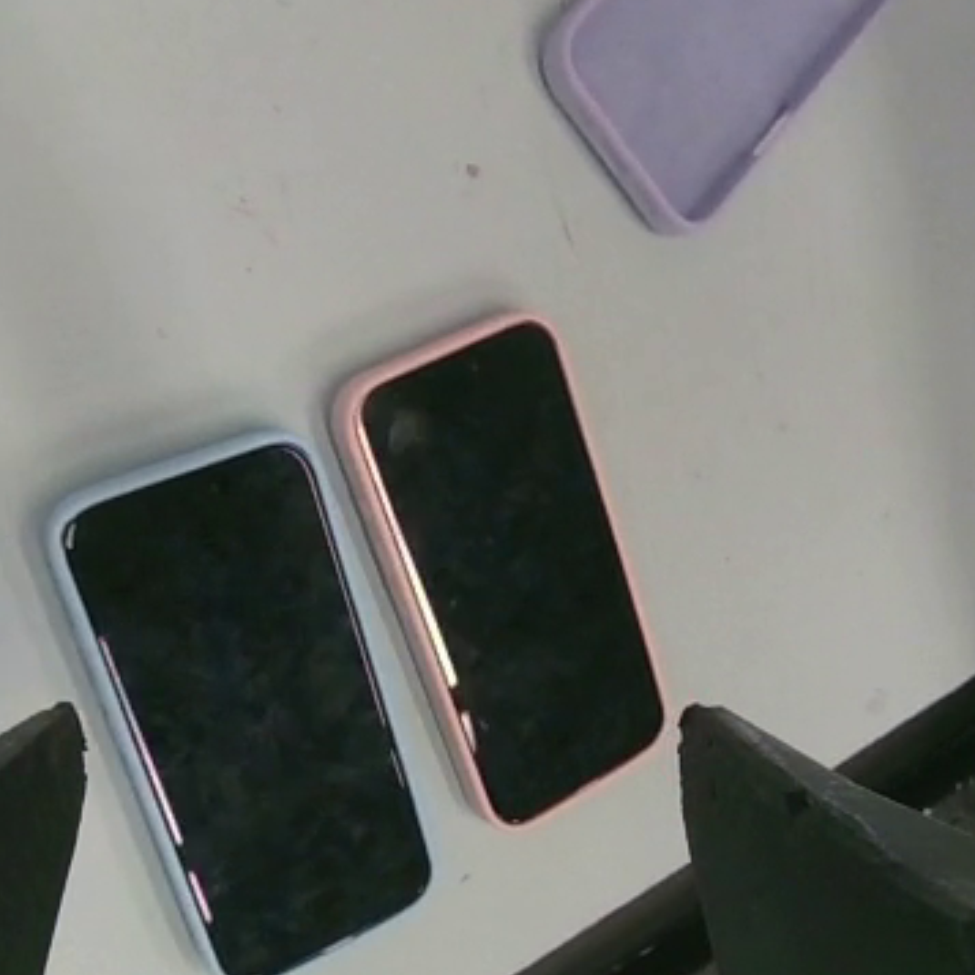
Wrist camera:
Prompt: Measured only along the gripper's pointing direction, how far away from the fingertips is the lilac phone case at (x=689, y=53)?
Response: About 10.3 inches along the axis.

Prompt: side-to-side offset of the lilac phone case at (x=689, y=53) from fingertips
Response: I'd say 3.8 inches to the right.

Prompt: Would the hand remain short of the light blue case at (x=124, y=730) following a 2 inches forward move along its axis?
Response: Yep.

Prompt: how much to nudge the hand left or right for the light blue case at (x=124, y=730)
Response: My estimate is 2.7 inches to the left.

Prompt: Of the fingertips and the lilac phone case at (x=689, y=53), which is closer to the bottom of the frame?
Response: The fingertips are closer to the bottom edge than the lilac phone case at (x=689, y=53).

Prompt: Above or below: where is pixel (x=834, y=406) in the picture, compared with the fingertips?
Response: In the picture, pixel (x=834, y=406) is above the fingertips.

